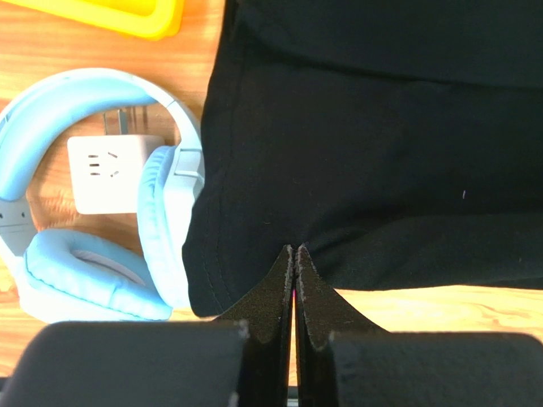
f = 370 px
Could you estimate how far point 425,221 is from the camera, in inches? That's 10.3 in.
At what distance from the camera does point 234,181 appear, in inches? That's 10.5 in.
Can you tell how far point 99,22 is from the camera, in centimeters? The depth is 25.5 cm.
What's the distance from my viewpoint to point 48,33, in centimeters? Depth: 31.7 cm.
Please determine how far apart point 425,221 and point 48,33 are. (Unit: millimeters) Best guess: 341 mm.
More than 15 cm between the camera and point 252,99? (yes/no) Yes.
